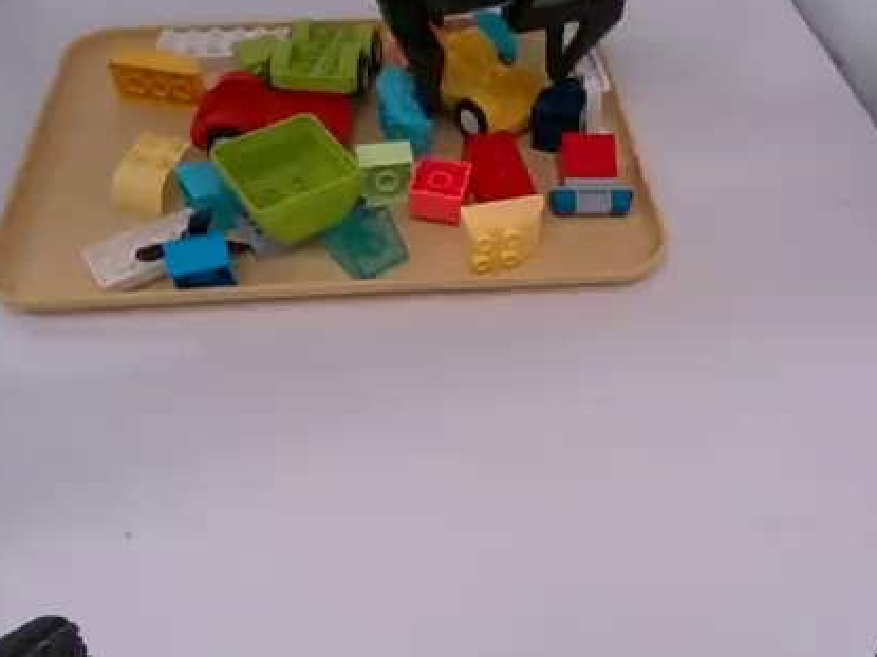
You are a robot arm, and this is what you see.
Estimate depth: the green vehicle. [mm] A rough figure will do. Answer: About 536 millimetres.
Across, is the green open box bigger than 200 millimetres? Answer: No.
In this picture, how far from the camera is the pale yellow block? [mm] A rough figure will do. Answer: About 452 millimetres.
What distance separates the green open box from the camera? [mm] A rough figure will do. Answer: About 475 millimetres.
